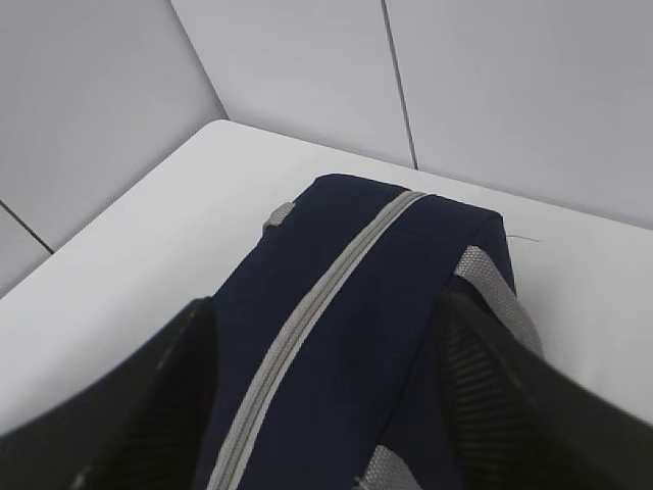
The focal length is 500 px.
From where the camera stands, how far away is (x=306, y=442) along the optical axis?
0.214 metres

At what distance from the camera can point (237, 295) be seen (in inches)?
11.05

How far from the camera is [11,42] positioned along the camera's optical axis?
634 millimetres

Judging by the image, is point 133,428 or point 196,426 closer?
point 133,428

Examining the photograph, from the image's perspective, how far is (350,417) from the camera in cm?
21.5

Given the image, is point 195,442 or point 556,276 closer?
point 195,442

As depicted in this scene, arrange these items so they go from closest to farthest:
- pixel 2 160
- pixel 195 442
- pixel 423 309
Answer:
pixel 195 442, pixel 423 309, pixel 2 160

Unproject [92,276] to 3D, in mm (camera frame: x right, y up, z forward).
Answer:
(-324, -67, 689)

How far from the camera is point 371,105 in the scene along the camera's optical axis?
0.618 m

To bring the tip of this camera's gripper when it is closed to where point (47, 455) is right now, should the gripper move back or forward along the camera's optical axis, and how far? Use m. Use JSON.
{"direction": "back", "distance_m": 0.059}

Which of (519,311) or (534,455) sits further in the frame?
(519,311)

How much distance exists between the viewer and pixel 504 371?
0.277 ft

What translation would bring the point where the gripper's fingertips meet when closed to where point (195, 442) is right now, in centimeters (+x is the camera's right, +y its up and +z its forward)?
(-2.6, -1.8, -1.9)

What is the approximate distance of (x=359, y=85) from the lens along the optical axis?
1.991 feet

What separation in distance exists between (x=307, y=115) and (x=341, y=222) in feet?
1.518

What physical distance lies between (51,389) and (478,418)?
1.981 feet

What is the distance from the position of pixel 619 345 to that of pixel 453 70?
0.943 feet

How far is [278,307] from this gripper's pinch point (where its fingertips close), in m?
0.147

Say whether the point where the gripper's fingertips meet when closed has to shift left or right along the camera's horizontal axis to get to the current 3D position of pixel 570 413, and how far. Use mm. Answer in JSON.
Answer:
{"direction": "right", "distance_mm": 36}

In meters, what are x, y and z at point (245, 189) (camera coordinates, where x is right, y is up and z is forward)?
(-0.121, 0.054, 0.721)

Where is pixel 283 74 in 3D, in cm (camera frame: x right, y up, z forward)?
(-6.4, 21.4, 70.2)

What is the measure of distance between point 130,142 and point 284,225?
1.902 ft

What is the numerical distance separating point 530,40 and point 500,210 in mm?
184

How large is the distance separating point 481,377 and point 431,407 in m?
0.153

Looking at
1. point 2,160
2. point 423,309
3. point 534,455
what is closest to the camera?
point 534,455

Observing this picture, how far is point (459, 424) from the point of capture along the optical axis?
0.102m

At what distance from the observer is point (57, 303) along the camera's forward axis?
0.672 m
